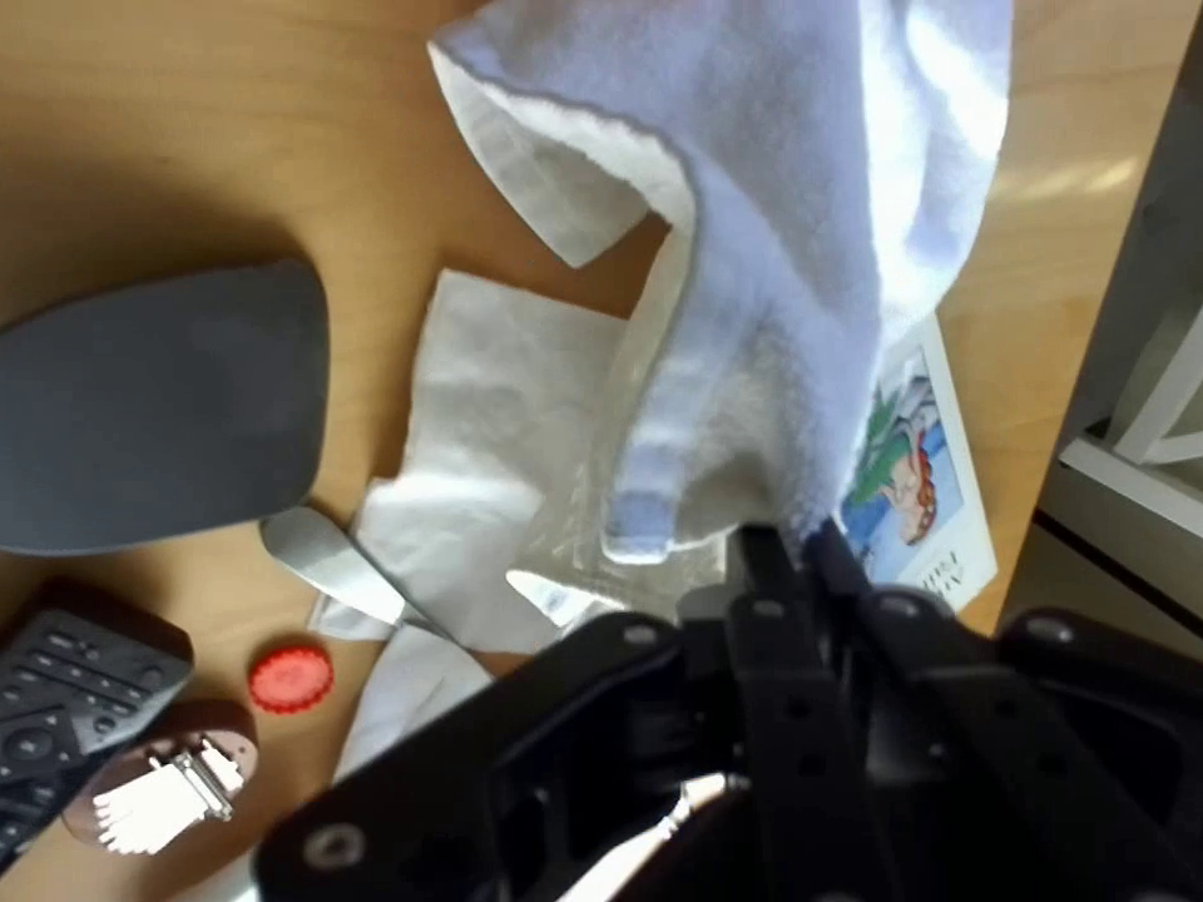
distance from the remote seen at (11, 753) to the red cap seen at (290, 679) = 9.4 cm
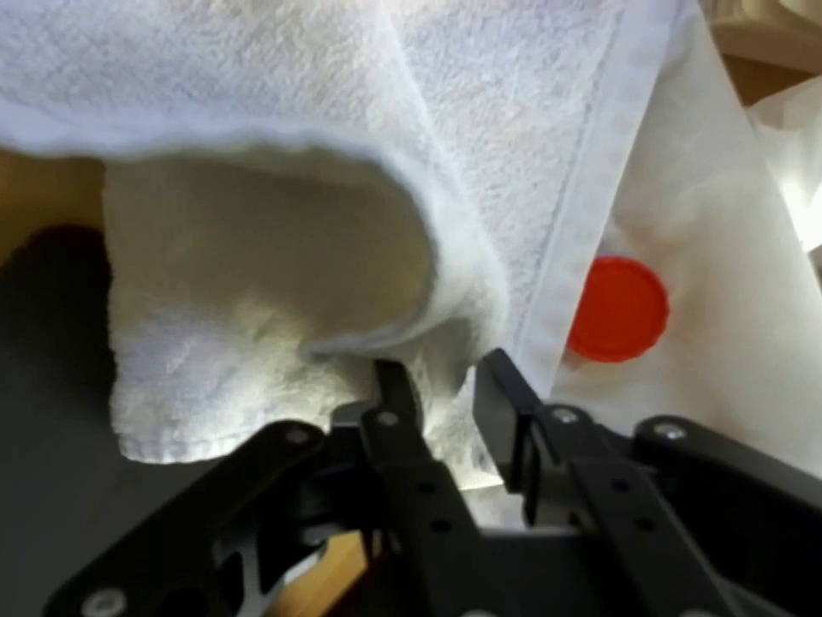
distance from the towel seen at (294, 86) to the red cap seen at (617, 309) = 11.5 cm
